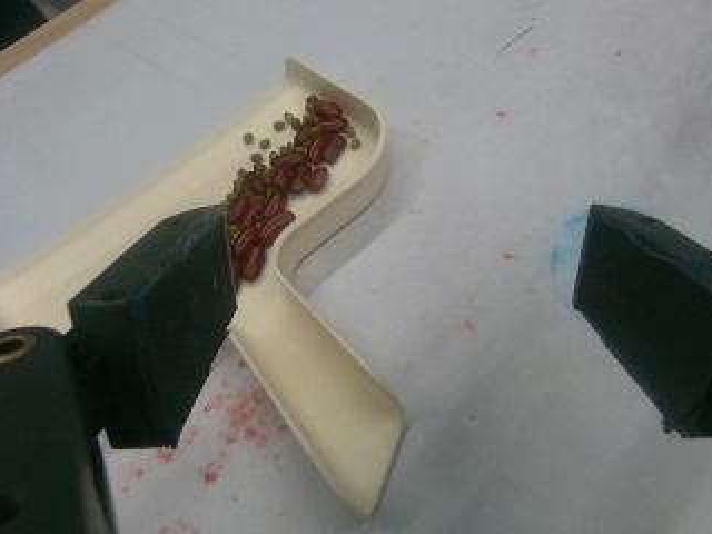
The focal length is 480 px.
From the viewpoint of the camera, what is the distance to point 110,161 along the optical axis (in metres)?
0.255

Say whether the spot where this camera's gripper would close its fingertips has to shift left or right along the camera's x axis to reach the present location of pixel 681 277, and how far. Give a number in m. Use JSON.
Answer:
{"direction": "right", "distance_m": 0.043}

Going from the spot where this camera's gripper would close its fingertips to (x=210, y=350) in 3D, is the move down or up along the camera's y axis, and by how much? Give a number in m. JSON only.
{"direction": "down", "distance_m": 0.021}

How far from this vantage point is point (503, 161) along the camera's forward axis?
18.8 centimetres

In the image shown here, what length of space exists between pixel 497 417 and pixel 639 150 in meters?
0.115

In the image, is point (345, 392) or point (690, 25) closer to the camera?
point (345, 392)

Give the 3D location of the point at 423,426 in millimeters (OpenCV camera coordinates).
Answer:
(20, 47, 141)

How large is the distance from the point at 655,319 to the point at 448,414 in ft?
0.237

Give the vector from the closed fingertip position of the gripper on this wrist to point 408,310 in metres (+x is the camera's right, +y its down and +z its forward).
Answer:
(0.008, 0.019, 0.056)

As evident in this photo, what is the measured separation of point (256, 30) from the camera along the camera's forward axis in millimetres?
293

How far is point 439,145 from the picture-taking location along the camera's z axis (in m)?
0.202

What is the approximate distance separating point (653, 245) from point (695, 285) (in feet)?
0.041

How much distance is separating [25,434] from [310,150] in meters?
0.170

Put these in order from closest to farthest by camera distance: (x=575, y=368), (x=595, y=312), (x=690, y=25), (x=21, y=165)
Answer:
1. (x=595, y=312)
2. (x=575, y=368)
3. (x=690, y=25)
4. (x=21, y=165)

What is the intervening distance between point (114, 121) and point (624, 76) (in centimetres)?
26.0

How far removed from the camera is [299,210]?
0.201 meters

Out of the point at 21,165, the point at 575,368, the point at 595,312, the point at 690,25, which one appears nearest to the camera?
the point at 595,312

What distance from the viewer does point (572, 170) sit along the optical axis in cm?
17.7

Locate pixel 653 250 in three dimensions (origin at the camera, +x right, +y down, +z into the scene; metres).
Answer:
(0.053, -0.003, 0.083)

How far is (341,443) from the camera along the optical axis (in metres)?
0.144

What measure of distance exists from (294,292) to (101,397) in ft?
0.321

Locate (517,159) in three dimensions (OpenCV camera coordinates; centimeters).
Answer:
(6.4, -4.3, 18.7)

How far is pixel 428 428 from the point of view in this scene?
0.460 ft

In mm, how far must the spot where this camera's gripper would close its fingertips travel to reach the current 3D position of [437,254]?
68

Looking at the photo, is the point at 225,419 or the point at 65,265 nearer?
the point at 225,419

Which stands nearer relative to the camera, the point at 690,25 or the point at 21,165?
the point at 690,25

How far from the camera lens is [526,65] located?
215 mm
